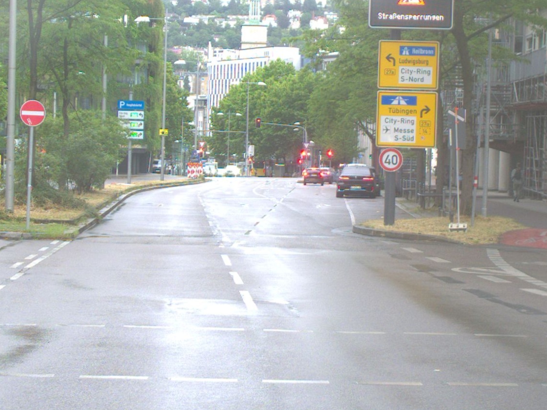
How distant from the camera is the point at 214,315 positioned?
17.8 m

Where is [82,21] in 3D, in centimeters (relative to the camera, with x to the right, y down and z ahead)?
(-651, -622, 5640)

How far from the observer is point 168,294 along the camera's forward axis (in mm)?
20865

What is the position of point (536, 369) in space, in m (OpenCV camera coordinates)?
(2.15, 1.33, 13.70)

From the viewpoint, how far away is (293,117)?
4216 cm

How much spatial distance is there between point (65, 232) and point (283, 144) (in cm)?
727

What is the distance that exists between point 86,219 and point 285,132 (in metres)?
5.54

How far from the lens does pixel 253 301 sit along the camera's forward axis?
779 inches

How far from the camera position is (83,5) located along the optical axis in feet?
184

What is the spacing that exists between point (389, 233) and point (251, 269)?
13628 mm

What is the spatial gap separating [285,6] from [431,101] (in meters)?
4.37

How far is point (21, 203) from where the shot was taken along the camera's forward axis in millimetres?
47664

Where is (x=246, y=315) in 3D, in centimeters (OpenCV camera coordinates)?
(-29, 119, 1792)

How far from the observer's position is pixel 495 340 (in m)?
15.7

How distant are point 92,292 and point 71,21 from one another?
119 feet

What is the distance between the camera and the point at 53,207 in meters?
45.5

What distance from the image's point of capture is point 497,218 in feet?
147

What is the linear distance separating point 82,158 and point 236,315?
1490 inches
